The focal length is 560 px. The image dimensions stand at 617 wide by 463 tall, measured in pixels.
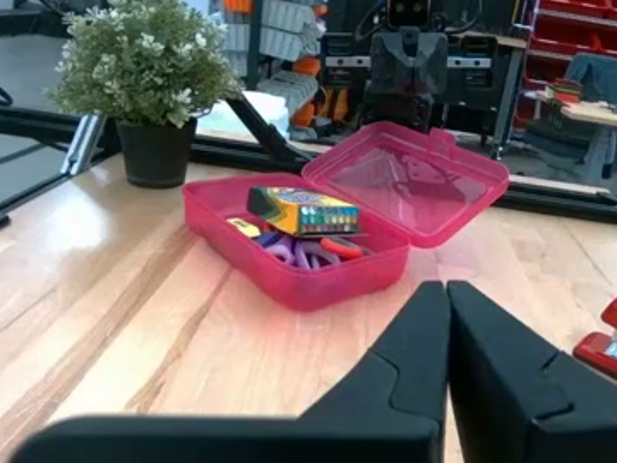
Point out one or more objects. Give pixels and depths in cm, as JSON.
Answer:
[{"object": "crayon box", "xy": [304, 211], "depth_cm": 50.6}]

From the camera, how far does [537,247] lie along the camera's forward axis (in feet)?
2.018

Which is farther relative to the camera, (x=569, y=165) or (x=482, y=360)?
(x=569, y=165)

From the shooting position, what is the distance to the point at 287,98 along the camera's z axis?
2.756 meters

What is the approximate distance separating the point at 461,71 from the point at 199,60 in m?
0.273

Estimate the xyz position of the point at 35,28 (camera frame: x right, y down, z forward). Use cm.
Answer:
(-36.4, -27.4, 78.8)

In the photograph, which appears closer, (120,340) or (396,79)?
(120,340)

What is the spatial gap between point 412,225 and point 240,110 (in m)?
0.300

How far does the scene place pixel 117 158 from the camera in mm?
756

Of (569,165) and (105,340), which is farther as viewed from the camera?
(569,165)

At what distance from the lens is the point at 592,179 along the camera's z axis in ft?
8.670

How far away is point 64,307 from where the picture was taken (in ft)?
1.407

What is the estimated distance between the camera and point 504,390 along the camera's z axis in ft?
0.215

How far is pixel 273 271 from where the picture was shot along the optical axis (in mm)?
447

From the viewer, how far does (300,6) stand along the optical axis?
2.691m

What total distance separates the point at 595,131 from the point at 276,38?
1669 mm

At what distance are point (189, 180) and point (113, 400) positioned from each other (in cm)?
39.6

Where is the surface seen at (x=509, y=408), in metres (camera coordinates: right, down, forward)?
(0.024, 0.021, 0.064)
